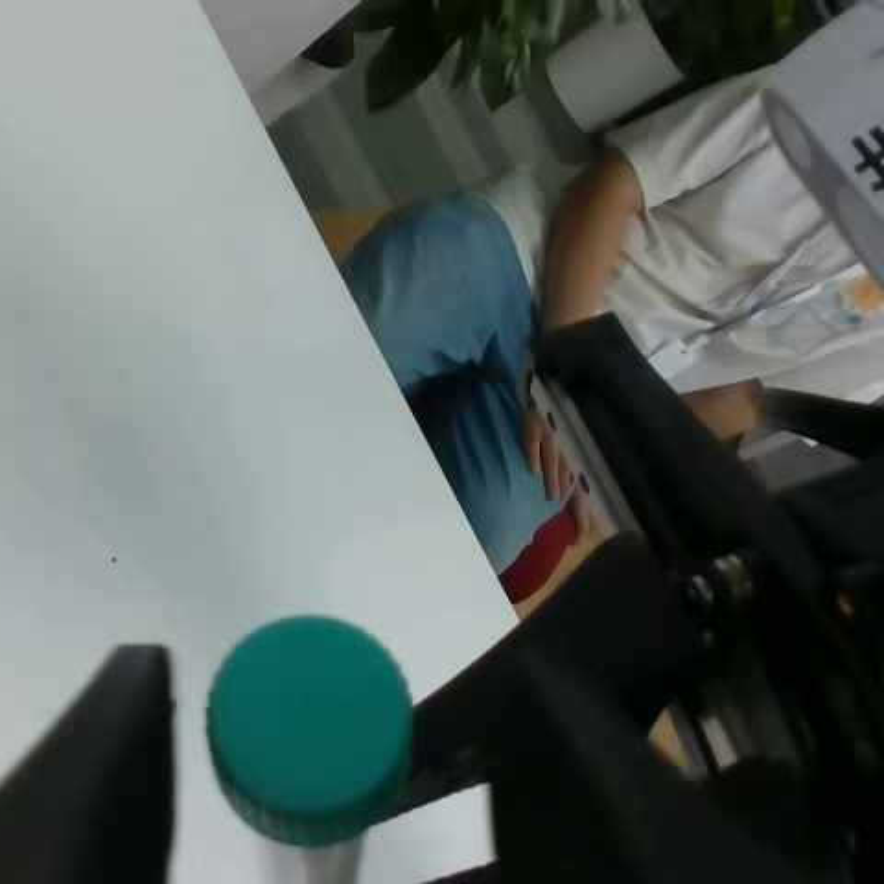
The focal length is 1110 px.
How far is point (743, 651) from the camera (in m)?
0.187
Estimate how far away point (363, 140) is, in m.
2.104
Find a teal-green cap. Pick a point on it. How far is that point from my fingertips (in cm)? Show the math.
Where the fingertips would meet: at (335, 720), depth ≈ 12.4 cm
Teal-green cap: at (312, 728), depth ≈ 10.9 cm
Forward = object depth − fingertip depth = 10.9 − 12.4 = -1.5 cm
Right of the fingertips ≈ -0.3 cm
Down from the fingertips ≈ -0.3 cm
Total distance = √(forward² + right² + down²) = √((-1.5)² + (-0.3)² + (-0.3)²) = 1.6 cm
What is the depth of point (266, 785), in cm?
10.5
